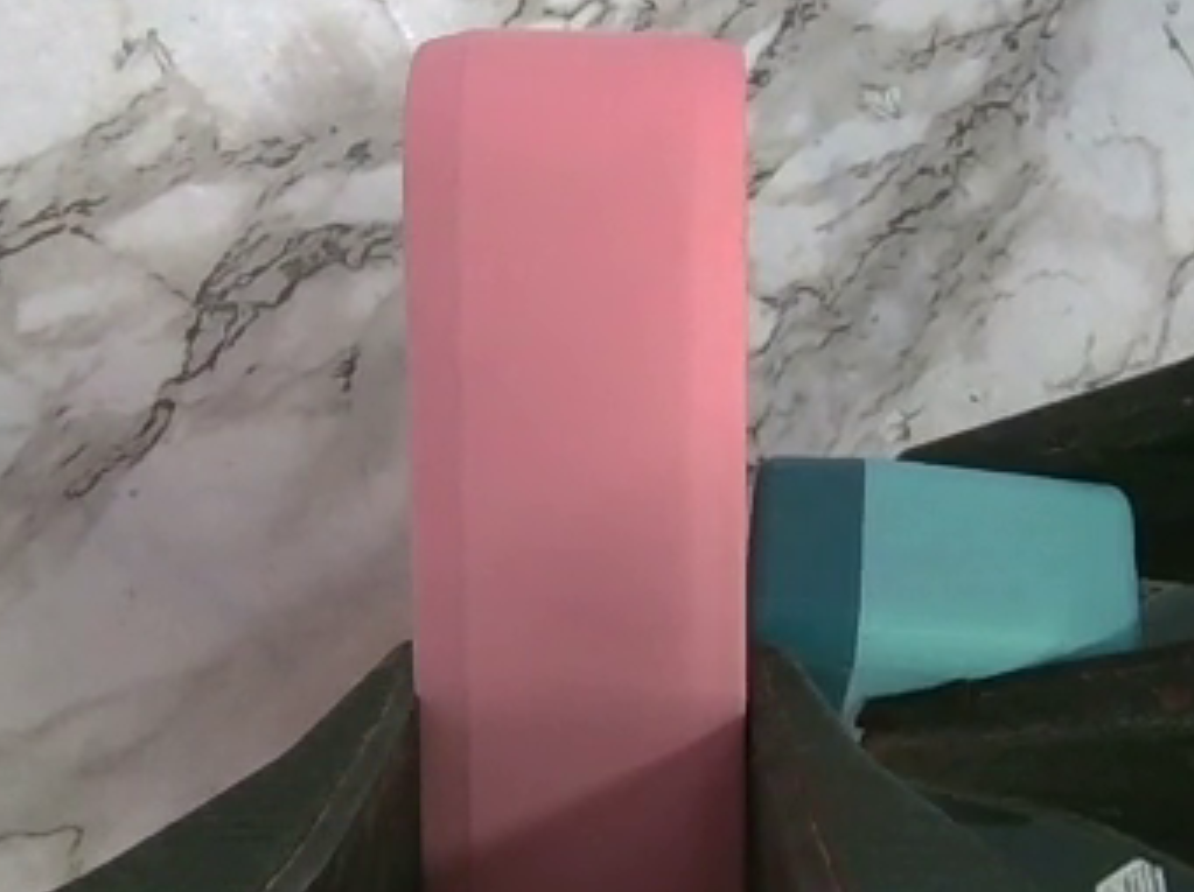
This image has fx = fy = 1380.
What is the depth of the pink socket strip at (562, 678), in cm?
12.3
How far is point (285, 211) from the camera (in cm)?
22.2
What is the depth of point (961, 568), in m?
0.156
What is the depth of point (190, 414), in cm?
21.5
